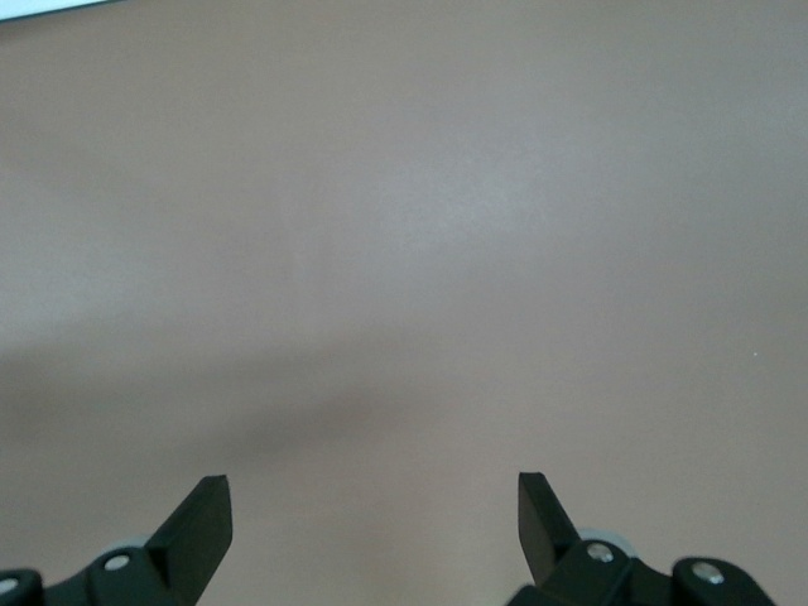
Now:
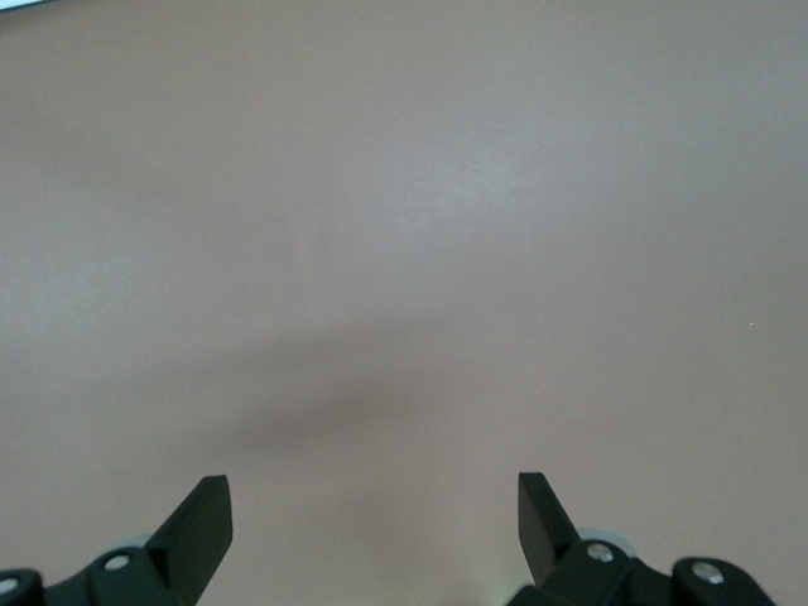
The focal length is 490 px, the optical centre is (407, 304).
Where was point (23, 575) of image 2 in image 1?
on the gripper
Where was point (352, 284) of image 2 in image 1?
[350, 306]
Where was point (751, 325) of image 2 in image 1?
[754, 355]
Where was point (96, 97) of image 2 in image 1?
[93, 110]
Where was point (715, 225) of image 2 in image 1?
[718, 254]
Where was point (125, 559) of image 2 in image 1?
on the gripper
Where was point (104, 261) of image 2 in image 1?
[95, 277]
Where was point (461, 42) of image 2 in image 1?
[466, 64]
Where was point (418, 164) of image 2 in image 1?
[420, 186]
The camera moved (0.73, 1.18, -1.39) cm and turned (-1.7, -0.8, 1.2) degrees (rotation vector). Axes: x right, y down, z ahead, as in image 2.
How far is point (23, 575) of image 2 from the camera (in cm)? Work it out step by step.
Match in image 1: it moves with the camera, so can't triangulate
Depth by eye ≈ 10.0 cm
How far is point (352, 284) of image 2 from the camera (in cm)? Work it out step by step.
Match in image 1: (350, 306)
Lens distortion: small
Without the rotation = (350, 306) rotated by (1.7, 0.8, -1.2) degrees = (357, 293)
Disparity in y = 293 − 284 = 9 px, too small to triangulate
Depth by eye ≈ 64.6 cm
